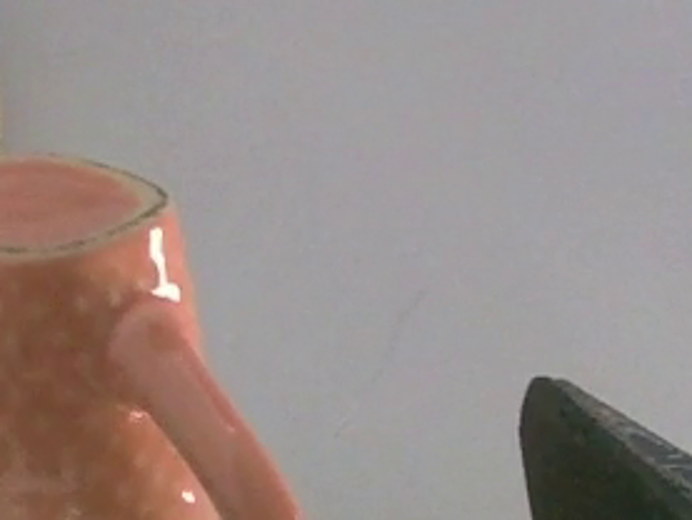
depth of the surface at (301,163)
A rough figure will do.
~73 cm.
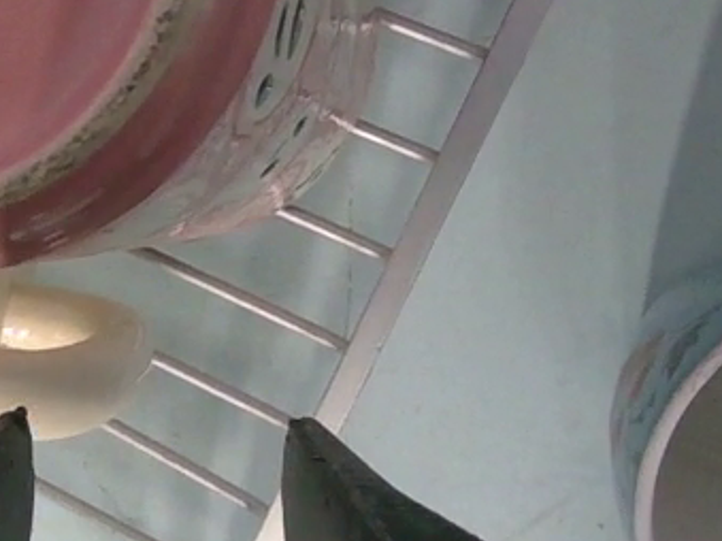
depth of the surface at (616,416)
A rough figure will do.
~19 cm.
